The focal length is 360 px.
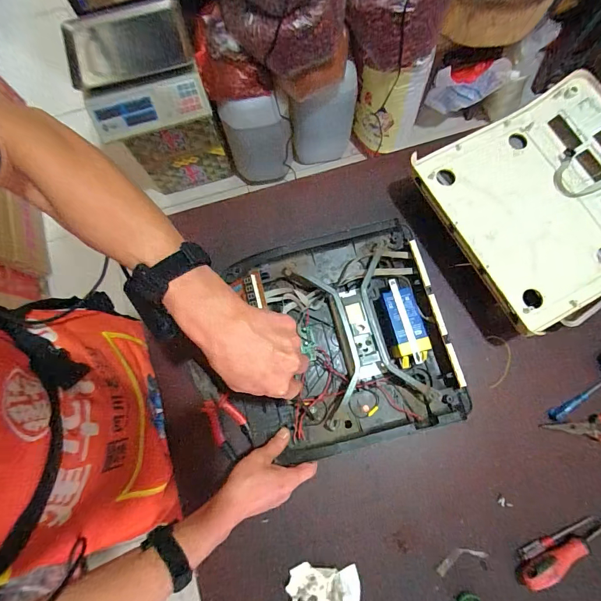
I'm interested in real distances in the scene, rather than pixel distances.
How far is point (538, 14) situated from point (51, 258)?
6.311ft

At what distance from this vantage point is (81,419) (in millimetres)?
388

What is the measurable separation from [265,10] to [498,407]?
1.020 metres

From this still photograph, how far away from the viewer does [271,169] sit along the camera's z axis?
1.401 metres

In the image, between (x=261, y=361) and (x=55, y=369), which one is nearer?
(x=261, y=361)

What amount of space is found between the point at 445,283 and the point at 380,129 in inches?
36.75

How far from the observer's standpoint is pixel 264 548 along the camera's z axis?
0.526 metres

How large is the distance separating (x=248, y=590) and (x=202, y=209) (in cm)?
61.6

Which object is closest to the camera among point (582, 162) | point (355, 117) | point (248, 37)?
point (582, 162)

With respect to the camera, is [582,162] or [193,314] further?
[582,162]

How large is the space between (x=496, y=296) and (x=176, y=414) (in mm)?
525

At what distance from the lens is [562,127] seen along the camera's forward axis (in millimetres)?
627

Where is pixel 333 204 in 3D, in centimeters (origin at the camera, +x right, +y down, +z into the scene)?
(6.4, -18.4, 68.4)

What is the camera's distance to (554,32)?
4.113ft

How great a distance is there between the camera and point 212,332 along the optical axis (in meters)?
0.330

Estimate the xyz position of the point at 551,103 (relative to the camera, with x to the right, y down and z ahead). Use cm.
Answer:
(44.2, -34.8, 63.0)

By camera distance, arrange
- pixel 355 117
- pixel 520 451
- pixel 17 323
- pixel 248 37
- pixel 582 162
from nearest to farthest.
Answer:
pixel 17 323, pixel 520 451, pixel 582 162, pixel 248 37, pixel 355 117

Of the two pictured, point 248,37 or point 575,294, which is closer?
point 575,294

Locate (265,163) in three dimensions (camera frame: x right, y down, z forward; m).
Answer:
(-0.133, -0.525, 1.368)

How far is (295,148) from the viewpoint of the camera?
51.39 inches

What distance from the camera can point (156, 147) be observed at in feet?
3.891

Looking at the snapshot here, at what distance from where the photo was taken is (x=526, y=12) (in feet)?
3.776

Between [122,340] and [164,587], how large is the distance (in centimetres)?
30.8
